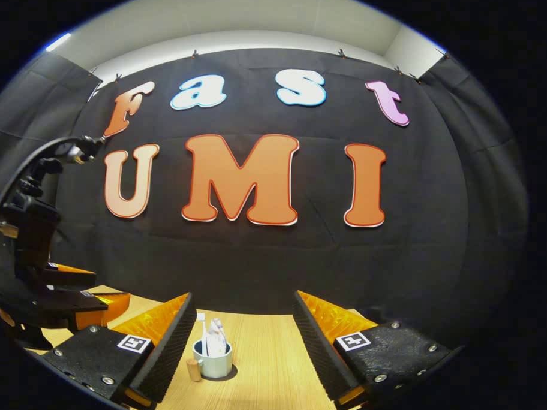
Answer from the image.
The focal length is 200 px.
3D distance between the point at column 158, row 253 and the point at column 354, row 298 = 71.4 centimetres
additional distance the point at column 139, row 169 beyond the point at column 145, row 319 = 48.2 centimetres
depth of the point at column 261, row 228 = 55.8 centimetres
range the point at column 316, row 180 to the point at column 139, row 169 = 61.0 centimetres
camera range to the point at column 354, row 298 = 55.5 centimetres
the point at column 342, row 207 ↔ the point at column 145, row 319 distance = 56.8 centimetres
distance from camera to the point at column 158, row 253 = 55.3 centimetres
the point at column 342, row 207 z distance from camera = 56.2 centimetres
